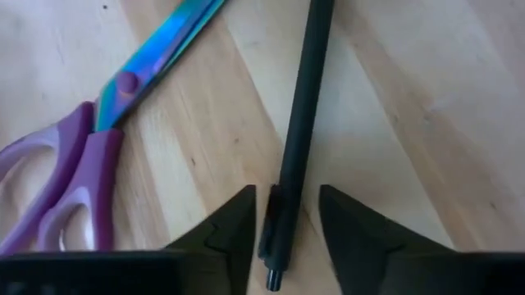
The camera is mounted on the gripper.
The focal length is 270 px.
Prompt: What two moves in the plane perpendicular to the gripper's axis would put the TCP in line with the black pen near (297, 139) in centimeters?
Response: That's 0.3 cm to the right and 2.3 cm up.

